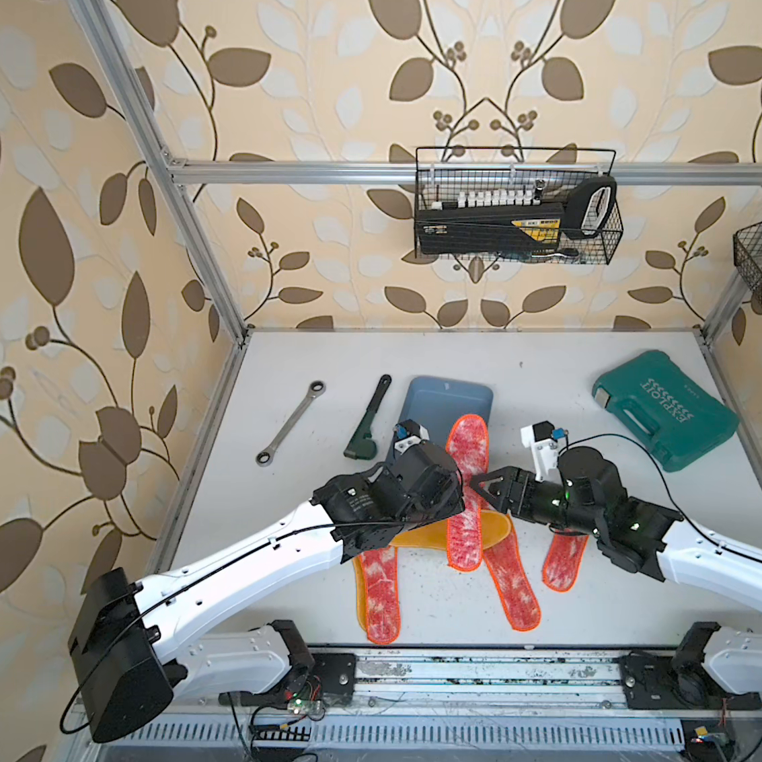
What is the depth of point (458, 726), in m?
0.721
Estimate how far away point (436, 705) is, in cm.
73.9
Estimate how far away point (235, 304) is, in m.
1.212
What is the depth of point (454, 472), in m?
0.584
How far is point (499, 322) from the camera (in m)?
1.249
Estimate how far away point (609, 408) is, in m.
1.055
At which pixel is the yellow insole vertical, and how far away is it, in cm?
(360, 567), 85.6 cm
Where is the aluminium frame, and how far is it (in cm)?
(229, 319), 120.6 cm
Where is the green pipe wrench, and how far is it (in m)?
(362, 446), 1.011 m
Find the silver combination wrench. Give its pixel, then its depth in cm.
(265, 459), 100.0 cm
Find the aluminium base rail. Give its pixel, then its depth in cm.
(407, 698), 74.3 cm
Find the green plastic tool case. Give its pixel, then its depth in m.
(682, 424), 0.999 m
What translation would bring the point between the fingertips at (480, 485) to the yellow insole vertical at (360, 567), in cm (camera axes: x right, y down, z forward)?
-20.2, 15.7, 7.7
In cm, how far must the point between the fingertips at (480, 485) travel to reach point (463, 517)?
5.5
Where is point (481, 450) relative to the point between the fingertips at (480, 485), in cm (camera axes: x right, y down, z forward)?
0.2, -5.5, 0.8
